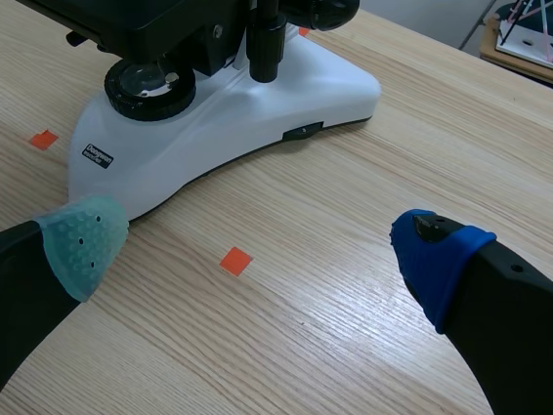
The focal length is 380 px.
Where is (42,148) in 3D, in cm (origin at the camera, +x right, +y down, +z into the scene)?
(-21.2, -5.3, 35.0)

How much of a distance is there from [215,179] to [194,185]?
0.74 inches

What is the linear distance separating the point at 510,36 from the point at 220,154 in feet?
3.300

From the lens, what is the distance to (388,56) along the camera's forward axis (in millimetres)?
459

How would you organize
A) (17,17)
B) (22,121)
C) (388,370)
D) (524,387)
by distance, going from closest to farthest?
(524,387), (388,370), (22,121), (17,17)

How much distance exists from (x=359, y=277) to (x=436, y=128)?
0.198 metres

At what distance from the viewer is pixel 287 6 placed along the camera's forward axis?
11.38 inches

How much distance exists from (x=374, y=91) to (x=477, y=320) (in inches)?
12.42

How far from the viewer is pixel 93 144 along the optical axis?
28.4 centimetres

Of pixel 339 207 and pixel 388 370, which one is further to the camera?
pixel 339 207

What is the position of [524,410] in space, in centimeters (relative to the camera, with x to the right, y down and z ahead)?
(4.9, 4.0, 7.2)

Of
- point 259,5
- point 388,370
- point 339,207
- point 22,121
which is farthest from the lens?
point 22,121

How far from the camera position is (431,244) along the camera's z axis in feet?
0.325

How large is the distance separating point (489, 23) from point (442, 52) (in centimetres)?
75.1

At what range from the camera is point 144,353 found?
0.867 ft

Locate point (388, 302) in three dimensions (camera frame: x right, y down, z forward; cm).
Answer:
(8.8, 7.4, 29.6)

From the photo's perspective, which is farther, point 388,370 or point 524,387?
point 388,370

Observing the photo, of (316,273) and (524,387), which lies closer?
(524,387)

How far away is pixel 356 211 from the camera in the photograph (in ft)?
1.112

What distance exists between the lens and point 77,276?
0.337 ft

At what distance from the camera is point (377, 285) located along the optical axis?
0.993 feet

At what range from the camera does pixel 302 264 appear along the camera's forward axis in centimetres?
30.9

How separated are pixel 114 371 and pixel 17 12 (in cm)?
43.4
